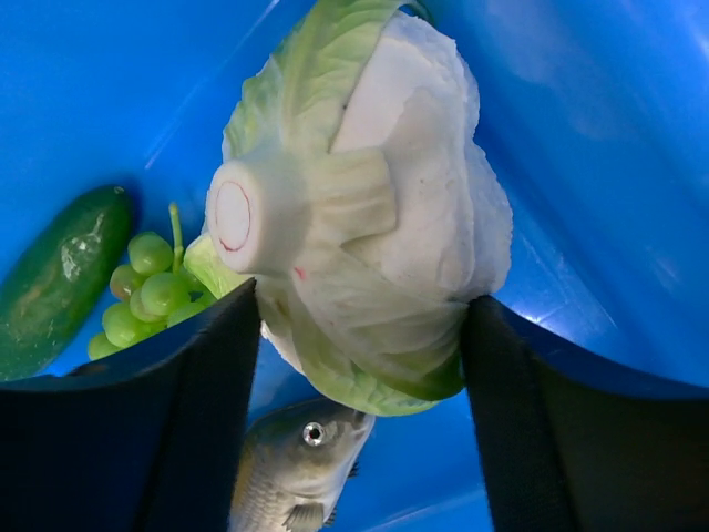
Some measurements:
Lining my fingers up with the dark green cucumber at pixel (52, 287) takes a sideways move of 16.3cm left.
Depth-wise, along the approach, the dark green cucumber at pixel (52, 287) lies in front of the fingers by 5.6cm.
